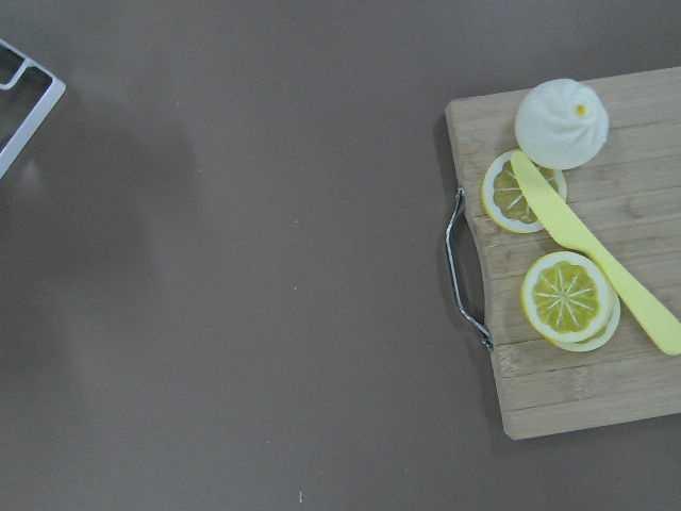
**Question:** Please report the distance between the lens and the surface at x=569, y=85.
A) 18.1 centimeters
B) 31.7 centimeters
C) 55.6 centimeters
**Answer:** B)

**Question:** Can you tell how far the surface at x=370, y=21 is from the camera?
A) 74.4 centimeters
B) 37.0 centimeters
C) 52.4 centimeters
D) 26.1 centimeters
**Answer:** B)

**Question:** The surface at x=621, y=234 is less than 80 centimeters from camera, true?
A) No
B) Yes
**Answer:** B)

**Question:** Range to the surface at x=11, y=350?
A) 24.6 centimeters
B) 34.9 centimeters
**Answer:** B)

**Question:** Let me check the distance from the surface at x=619, y=178 to the surface at x=621, y=234.
A) 4.0 centimeters
B) 7.7 centimeters
**Answer:** A)

**Question:** distance camera the surface at x=346, y=452
A) 130.4 centimeters
B) 67.0 centimeters
C) 17.7 centimeters
D) 34.5 centimeters
**Answer:** D)

